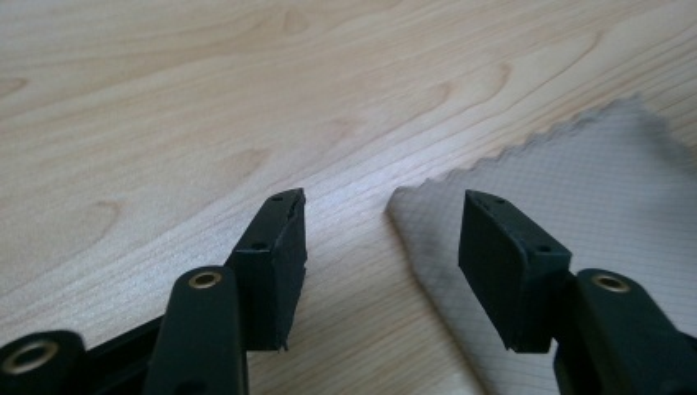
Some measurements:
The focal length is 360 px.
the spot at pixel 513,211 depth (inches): 3.3
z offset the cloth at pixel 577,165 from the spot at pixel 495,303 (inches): 2.5
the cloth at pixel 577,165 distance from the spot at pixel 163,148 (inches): 6.3
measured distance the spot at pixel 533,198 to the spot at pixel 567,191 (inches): 0.6
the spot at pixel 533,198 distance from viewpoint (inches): 5.3
